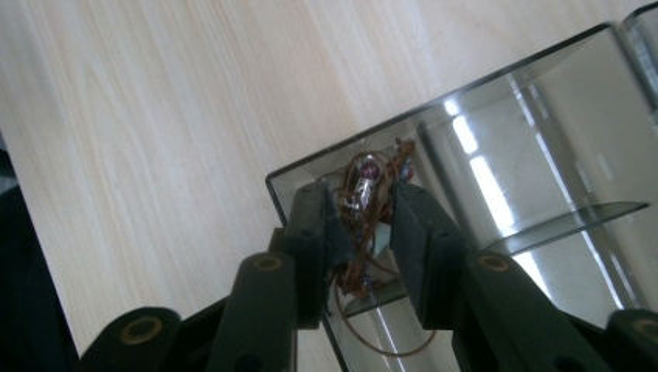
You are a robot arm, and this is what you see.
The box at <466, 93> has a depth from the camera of five inches.
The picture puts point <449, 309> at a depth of three inches.
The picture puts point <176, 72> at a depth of seven inches.
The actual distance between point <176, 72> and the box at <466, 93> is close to six inches.
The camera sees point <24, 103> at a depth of eight inches.
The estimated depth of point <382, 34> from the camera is six inches.
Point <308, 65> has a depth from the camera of seven inches.
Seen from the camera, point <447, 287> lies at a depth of three inches.
